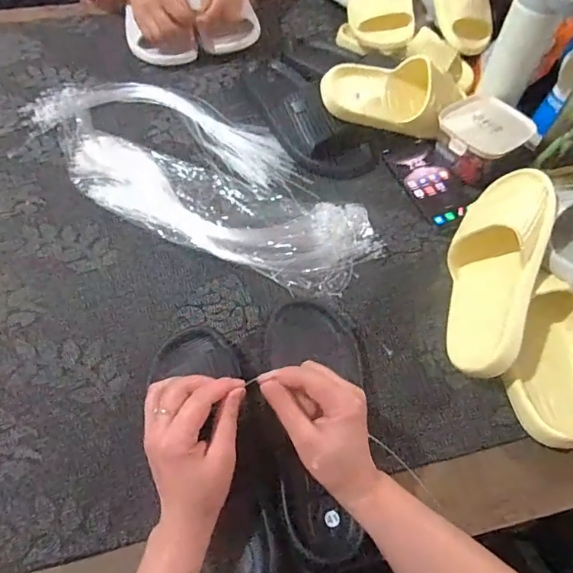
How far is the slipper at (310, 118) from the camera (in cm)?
73.2
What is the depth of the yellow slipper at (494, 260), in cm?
54.1
